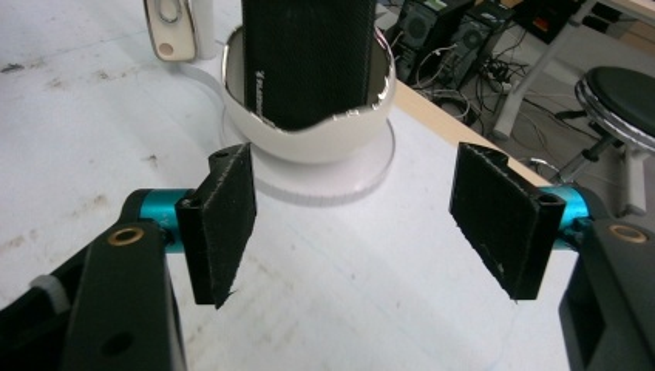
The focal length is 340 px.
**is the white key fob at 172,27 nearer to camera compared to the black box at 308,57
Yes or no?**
no

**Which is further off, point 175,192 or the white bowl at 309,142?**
white bowl at 309,142

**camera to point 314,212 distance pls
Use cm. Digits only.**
27.6

